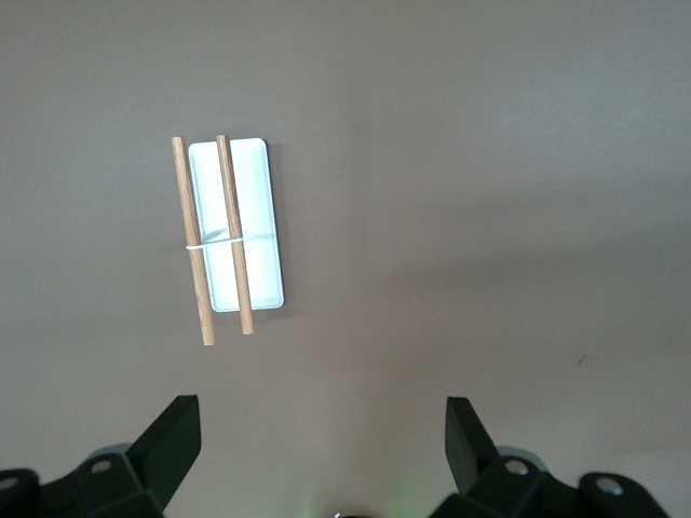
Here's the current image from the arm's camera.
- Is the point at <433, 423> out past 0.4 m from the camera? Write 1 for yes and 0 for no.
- 1
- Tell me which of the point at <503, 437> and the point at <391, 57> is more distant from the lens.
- the point at <503, 437>
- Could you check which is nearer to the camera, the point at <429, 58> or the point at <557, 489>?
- the point at <557, 489>
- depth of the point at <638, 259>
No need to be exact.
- about 0.61 m
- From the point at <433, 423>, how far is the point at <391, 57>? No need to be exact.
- about 0.54 m
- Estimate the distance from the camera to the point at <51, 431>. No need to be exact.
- about 0.66 m
